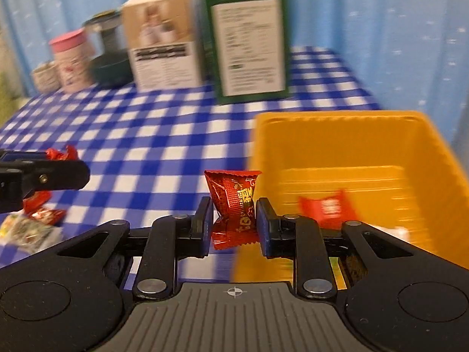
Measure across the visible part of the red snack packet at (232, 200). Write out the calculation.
Actual span ~ 3.7 cm
Endpoints: (232, 171), (232, 246)
Span in the image = 246 - 171 = 75 px
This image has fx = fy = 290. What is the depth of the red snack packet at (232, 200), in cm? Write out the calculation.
Depth = focal length * actual span / span in the image = 290 * 3.7 / 75 = 14.3 cm
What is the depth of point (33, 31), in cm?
96.5
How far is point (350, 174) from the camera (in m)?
0.311
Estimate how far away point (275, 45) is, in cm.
40.9
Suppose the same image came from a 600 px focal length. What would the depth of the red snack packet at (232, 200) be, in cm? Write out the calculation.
Depth = focal length * actual span / span in the image = 600 * 3.7 / 75 = 29.6 cm
